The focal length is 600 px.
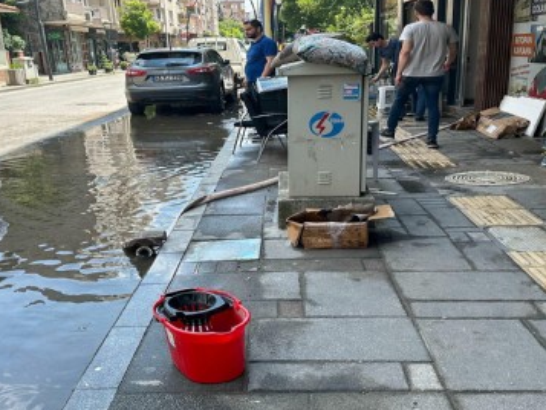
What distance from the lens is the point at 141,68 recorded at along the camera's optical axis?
1325cm

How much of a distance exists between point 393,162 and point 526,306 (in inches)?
169

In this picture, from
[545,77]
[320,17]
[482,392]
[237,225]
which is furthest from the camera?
[320,17]

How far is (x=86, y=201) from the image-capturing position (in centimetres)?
667

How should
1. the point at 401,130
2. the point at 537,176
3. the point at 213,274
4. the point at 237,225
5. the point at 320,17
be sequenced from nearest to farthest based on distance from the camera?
the point at 213,274 → the point at 237,225 → the point at 537,176 → the point at 401,130 → the point at 320,17

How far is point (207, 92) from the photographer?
13.3 m

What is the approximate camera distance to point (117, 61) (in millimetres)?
52412

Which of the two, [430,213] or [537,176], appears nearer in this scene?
[430,213]

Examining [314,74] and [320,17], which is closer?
[314,74]

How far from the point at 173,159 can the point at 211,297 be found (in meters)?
6.29

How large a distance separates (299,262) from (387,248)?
72cm

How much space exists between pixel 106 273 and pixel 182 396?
2.10 metres

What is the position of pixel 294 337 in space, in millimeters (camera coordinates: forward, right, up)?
(3190, 112, -705)

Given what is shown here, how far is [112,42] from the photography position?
190ft

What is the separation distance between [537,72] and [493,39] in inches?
48.9

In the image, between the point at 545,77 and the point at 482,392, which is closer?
the point at 482,392

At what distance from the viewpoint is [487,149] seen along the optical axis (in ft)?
27.3

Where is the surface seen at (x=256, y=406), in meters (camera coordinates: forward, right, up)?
(2.59, -0.07, -0.87)

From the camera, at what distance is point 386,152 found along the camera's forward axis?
27.4 ft

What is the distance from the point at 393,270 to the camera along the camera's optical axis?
13.5 feet

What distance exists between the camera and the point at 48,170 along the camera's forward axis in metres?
8.36

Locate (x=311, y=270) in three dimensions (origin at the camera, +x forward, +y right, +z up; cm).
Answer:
(412, 26, -45)

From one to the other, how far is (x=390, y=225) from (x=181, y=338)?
2812mm
